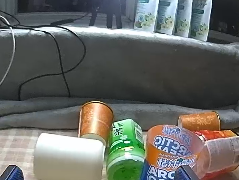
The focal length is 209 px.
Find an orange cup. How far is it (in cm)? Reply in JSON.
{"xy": [95, 120], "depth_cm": 37.3}
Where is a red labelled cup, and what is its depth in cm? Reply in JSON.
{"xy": [221, 152], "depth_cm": 28.2}
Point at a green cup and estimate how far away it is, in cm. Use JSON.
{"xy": [125, 156], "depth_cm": 28.8}
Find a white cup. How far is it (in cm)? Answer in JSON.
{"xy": [69, 165], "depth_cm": 27.3}
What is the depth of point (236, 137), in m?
0.306
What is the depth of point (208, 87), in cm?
48.6
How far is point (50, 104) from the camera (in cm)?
44.1
